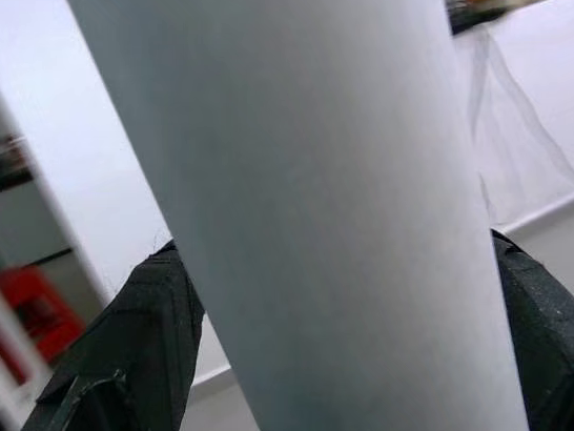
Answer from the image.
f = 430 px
<question>Give me the range from the camera to the surface at (x=454, y=305). Write numbers in words.</question>
<answer>Five centimetres.</answer>
<question>the depth at the surface at (x=306, y=430)? Write numbers in words.</question>
<answer>Six centimetres.</answer>
<question>I'm checking: the surface at (x=148, y=337) further than 10 centimetres from the camera? Return a boolean.</question>
<answer>False</answer>
<question>Give me the range from the camera to the surface at (x=259, y=386). Write numbers in words.</question>
<answer>Six centimetres.</answer>
